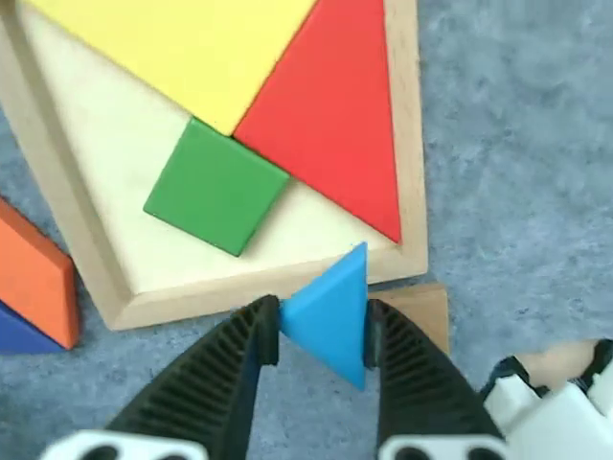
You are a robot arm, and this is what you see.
For the shortest reach from an image edge to the square wooden tray @ (410, 143), should the arm enter from the left or right edge?
Right.
If fog creeps into the image from the bottom edge, which of the red triangle @ (334, 115) or the green square is swallowed first?
The green square.
Within the frame, could more equal-width items be lined up side by side to the right of the square wooden tray @ (410, 143) than to its left?
No.
Picture this frame reflected across its vertical center line. On which side of the small light blue triangle @ (330, 306), left or right, does the green square land?
Right.
